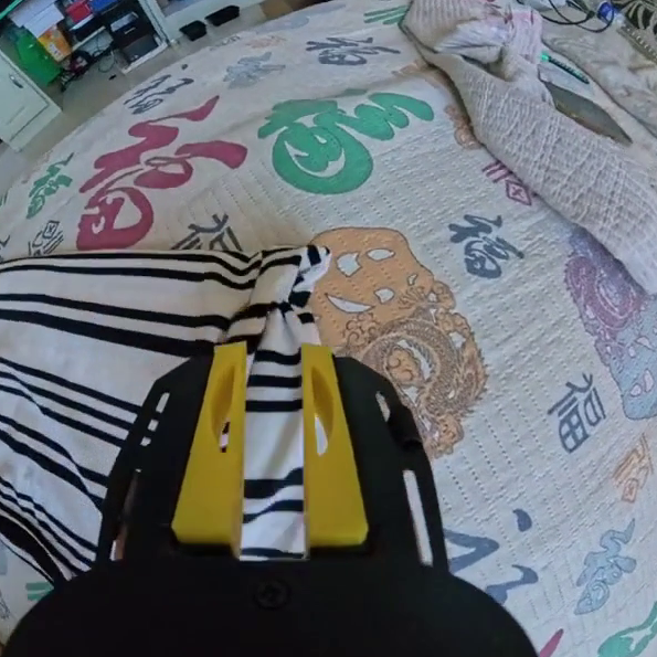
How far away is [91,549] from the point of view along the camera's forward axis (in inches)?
6.06

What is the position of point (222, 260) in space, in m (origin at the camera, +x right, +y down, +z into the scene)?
(-0.076, -0.051, 0.215)

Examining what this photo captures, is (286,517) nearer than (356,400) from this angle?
No

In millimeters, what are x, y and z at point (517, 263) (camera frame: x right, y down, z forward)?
(141, -49, 209)

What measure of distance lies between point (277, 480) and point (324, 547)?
11.8 centimetres

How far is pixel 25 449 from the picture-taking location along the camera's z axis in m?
0.181

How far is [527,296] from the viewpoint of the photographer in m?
0.201

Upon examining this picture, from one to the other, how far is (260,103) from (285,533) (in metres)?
0.371

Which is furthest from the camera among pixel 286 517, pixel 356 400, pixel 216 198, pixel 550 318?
pixel 216 198

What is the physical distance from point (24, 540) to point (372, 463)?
1.105 ft

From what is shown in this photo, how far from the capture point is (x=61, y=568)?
0.143m

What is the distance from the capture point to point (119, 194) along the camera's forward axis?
25.3 centimetres

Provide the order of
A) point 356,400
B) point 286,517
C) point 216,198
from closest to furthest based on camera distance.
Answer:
1. point 356,400
2. point 286,517
3. point 216,198

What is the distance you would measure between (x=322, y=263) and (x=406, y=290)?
0.196ft

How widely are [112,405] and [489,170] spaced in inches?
14.12

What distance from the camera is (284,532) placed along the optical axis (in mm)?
159

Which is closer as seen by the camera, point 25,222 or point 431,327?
point 431,327

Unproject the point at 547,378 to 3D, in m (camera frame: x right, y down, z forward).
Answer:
(0.151, 0.030, 0.185)

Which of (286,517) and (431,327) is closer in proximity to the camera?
(286,517)

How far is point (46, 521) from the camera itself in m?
0.160

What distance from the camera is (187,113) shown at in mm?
279

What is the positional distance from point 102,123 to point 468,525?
1.949 feet

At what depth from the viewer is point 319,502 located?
62 millimetres
